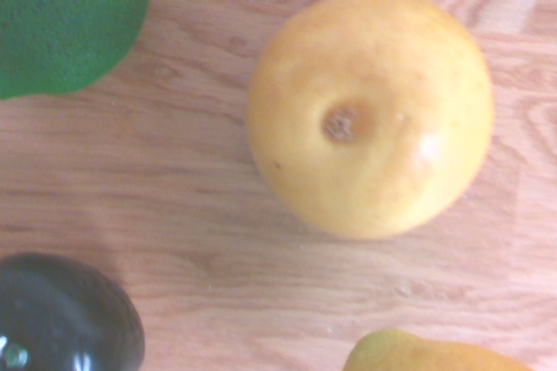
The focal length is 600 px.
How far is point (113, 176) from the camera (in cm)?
22.7
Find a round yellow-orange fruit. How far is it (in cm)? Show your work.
Pixel: (371, 99)
Endpoints: (247, 119), (492, 119)
Size in the image = 492 − 247 = 245 px
True size ≈ 7.0 cm
Distance from the camera = focal length × true size ÷ size in the image = 600 × 7.0 ÷ 245 = 17.1 cm
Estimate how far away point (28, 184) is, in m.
0.226
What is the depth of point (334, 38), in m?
0.159
